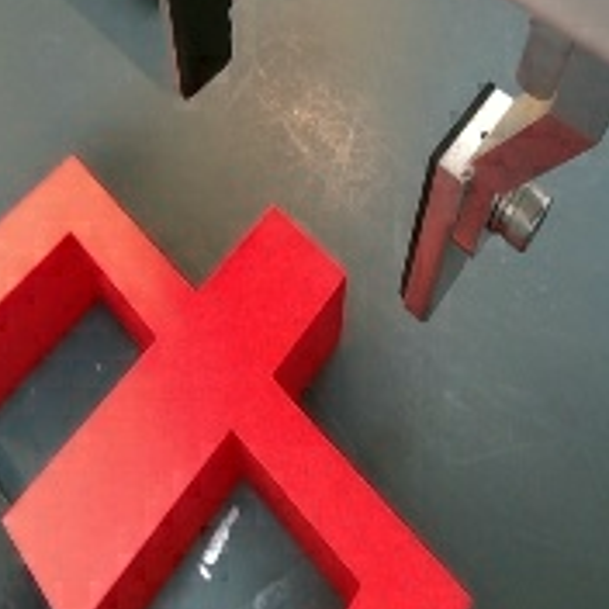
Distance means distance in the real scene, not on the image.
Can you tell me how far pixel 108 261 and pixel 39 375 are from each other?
0.149ft

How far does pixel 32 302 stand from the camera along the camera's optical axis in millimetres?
167

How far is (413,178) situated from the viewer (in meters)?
0.213

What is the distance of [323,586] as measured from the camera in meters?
0.155

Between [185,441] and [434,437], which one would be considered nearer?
[185,441]

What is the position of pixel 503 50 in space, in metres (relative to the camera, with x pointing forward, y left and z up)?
(0.241, -0.088, 0.085)

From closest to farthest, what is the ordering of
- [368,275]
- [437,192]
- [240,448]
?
[437,192], [240,448], [368,275]

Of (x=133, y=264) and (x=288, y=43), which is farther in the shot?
(x=288, y=43)

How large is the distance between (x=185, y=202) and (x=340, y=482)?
0.111 metres

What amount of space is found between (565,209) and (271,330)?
0.125 meters

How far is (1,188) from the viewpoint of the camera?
0.212m

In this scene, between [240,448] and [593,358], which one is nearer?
[240,448]

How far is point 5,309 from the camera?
6.27 inches

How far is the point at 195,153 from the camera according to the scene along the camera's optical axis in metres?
0.218

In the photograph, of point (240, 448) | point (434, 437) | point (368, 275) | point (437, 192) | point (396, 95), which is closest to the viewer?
point (437, 192)

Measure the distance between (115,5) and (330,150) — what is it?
12.7 centimetres

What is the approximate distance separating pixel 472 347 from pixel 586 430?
0.126ft

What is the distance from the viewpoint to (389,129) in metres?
0.223

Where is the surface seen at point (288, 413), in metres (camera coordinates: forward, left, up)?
(0.143, 0.004, -0.021)

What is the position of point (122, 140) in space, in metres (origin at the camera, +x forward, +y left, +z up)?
(0.221, 0.077, 0.052)

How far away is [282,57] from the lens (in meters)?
0.241

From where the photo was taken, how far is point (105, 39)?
24.7cm

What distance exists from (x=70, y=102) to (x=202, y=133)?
0.063 meters
